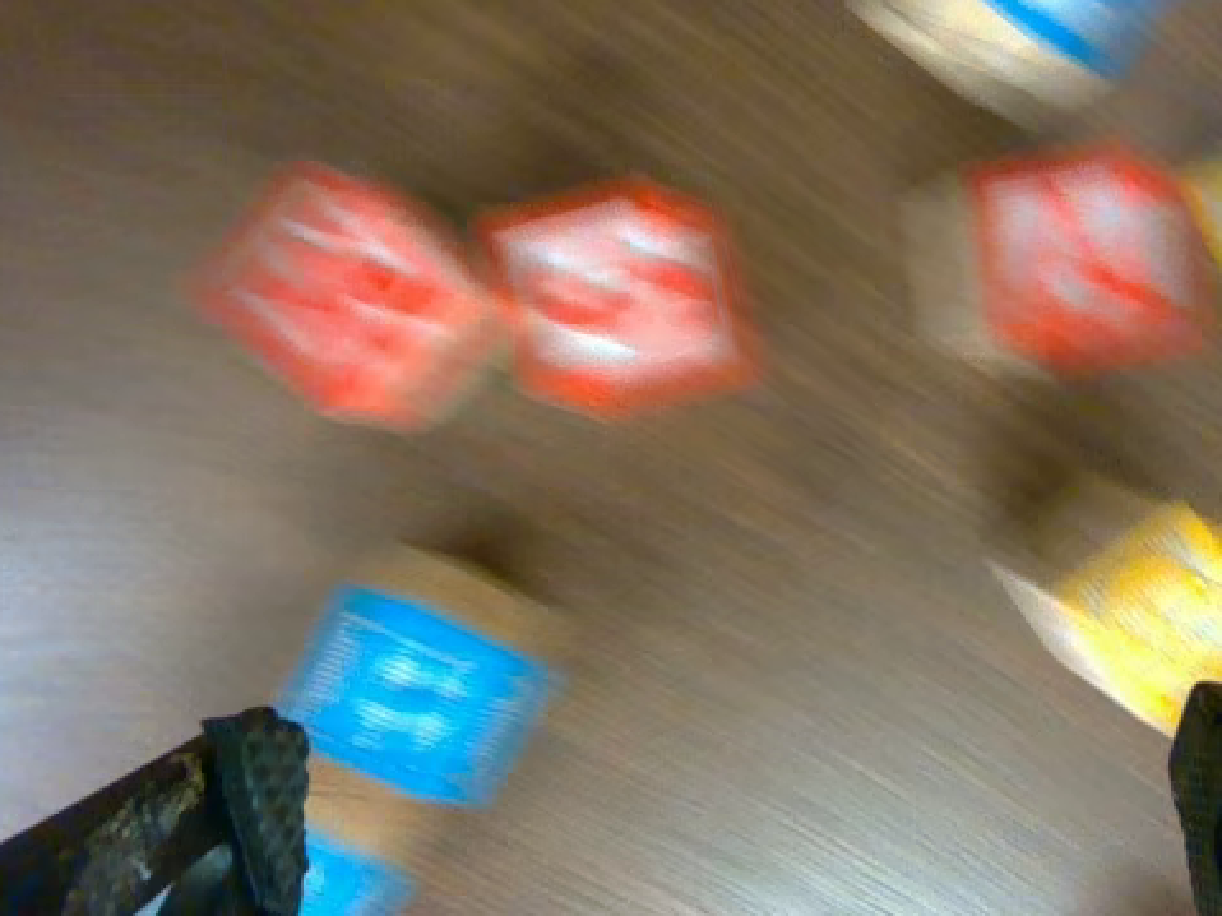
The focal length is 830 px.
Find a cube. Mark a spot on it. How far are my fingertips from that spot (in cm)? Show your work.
Where the fingertips would meet: pixel (704, 752), depth ≈ 9.5 cm
Cube: pixel (340, 289), depth ≈ 13.5 cm
Forward = object depth - fingertip depth = 13.5 - 9.5 = 4.0 cm
Right of the fingertips ≈ -6.0 cm
Down from the fingertips ≈ -6.1 cm
Total distance = √(forward² + right² + down²) = √(4.0² + (-6.0)² + (-6.1)²) = 9.4 cm
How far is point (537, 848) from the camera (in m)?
0.179
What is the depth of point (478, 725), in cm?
14.3
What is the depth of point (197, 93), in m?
0.158
